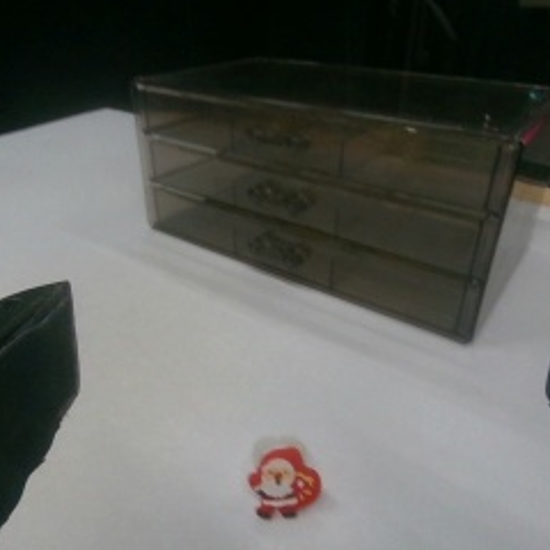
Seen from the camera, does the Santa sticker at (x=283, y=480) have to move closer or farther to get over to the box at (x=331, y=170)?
farther

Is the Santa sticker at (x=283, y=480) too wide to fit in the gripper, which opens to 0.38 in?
yes

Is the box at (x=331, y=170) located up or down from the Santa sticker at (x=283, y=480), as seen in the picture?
up

